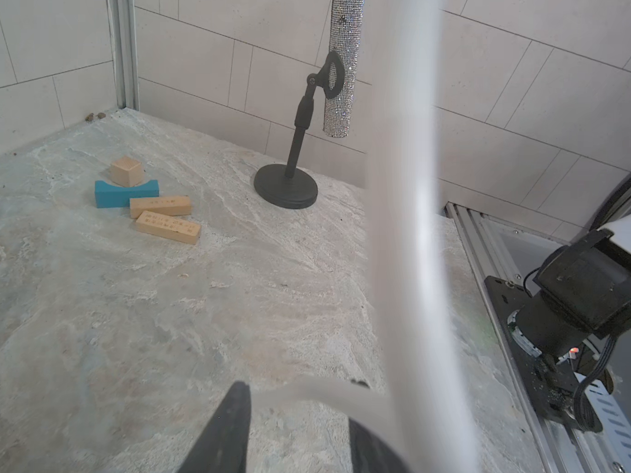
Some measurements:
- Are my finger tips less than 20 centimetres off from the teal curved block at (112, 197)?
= No.
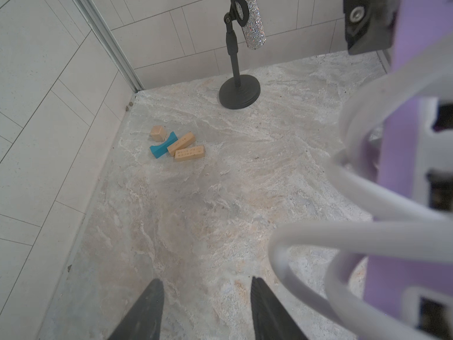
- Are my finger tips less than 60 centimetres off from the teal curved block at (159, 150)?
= Yes.
